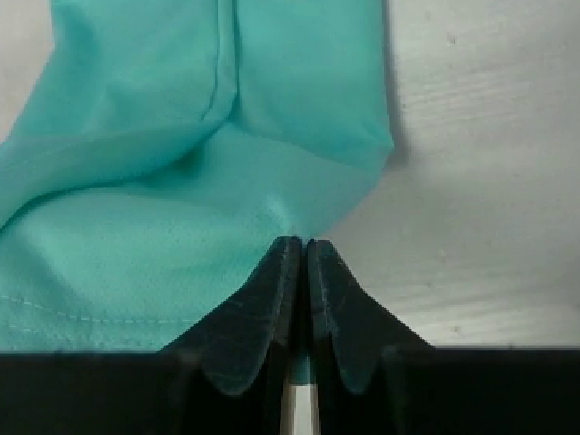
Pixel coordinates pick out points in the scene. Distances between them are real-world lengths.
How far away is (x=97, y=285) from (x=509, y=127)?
0.598 feet

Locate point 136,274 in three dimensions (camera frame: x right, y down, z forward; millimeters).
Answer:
(-51, 19, 212)

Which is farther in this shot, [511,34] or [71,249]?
[511,34]

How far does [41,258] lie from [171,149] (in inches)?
3.58

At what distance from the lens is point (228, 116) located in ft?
1.038

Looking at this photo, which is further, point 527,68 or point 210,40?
point 210,40

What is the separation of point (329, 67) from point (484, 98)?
0.074 meters

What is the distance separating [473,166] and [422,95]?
0.131ft

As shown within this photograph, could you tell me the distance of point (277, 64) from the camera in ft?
1.007

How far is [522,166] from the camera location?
0.269 meters

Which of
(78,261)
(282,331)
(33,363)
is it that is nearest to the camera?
(33,363)

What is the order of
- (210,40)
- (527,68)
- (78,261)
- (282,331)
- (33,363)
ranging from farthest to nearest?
(210,40)
(527,68)
(78,261)
(282,331)
(33,363)

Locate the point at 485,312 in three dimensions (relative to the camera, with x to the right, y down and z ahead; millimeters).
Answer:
(89, 42, 283)

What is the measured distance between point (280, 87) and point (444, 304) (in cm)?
13.1

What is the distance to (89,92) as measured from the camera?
355mm

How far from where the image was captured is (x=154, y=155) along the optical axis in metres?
0.286

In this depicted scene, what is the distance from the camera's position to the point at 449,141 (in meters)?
0.281

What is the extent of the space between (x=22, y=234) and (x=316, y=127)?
14.0 centimetres

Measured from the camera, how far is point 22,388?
33mm

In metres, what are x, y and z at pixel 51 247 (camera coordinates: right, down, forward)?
(-0.084, 0.010, 0.223)

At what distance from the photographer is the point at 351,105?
0.292m

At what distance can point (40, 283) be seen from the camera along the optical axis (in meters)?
0.221

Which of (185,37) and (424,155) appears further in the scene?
(185,37)
